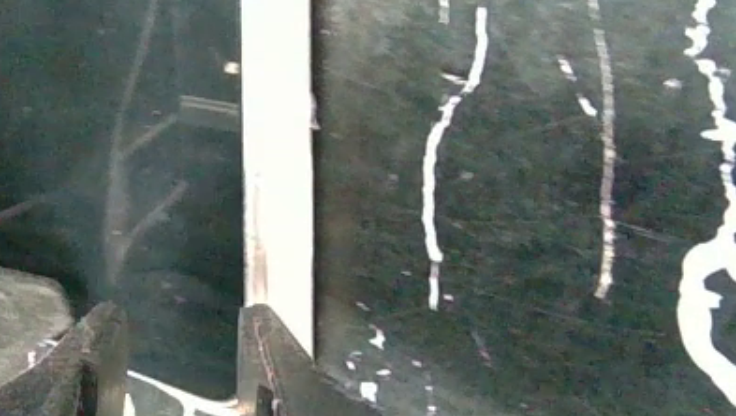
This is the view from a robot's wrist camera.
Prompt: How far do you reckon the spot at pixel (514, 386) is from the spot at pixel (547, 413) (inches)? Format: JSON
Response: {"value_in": 0.3}

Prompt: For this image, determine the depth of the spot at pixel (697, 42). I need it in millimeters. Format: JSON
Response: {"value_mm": 113}

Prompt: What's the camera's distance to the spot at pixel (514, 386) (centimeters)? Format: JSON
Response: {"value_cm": 14.9}

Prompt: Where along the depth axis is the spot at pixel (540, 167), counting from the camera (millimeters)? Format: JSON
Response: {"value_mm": 131}

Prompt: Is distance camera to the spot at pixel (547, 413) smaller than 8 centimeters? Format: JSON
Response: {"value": false}

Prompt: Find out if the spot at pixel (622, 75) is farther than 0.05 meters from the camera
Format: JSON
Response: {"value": true}

